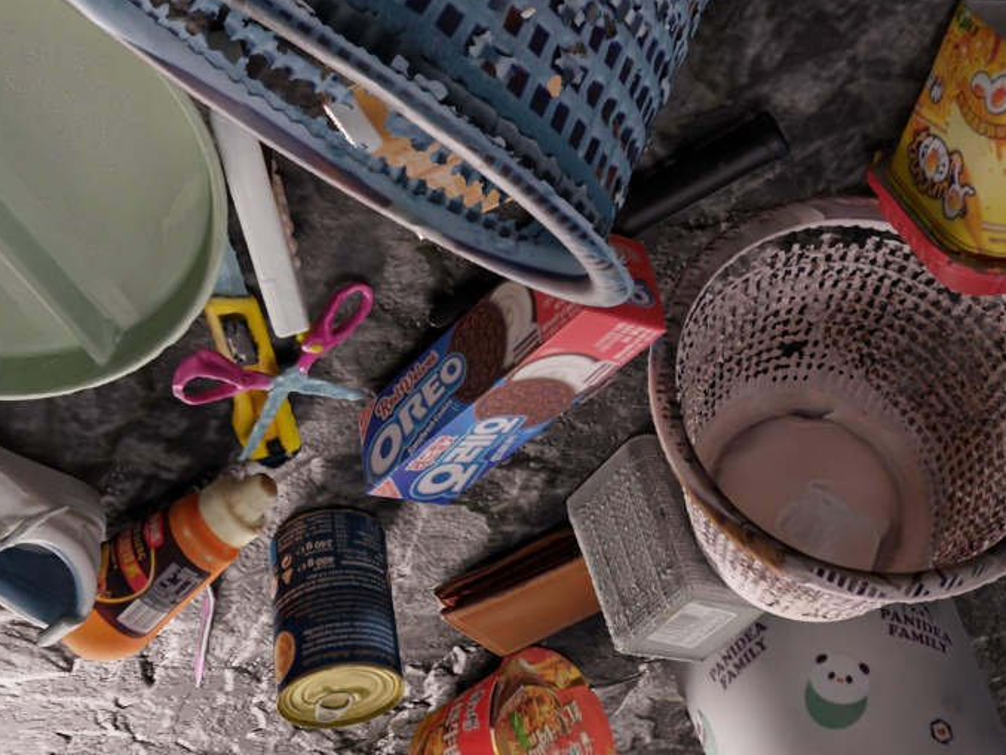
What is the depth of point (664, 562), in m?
0.836
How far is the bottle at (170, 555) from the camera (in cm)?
79.6
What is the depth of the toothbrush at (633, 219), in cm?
71.3
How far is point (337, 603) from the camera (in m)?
0.798
